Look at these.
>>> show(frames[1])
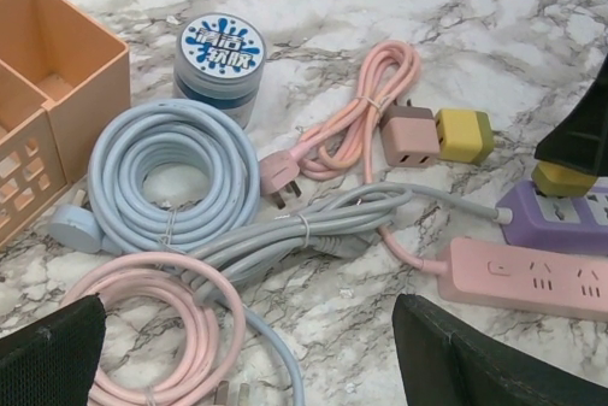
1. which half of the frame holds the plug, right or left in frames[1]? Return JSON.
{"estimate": "right"}
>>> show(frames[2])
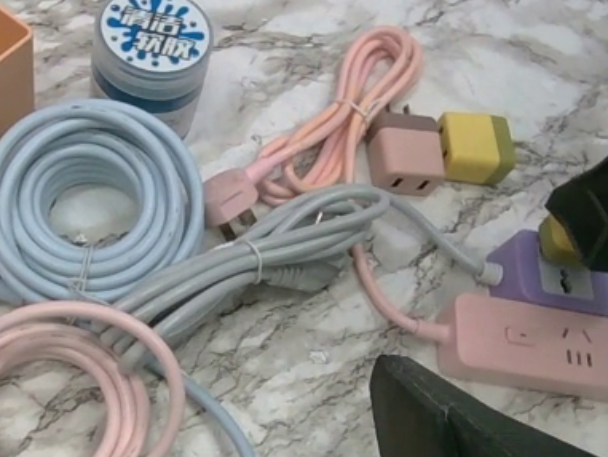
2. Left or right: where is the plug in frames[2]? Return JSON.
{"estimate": "right"}
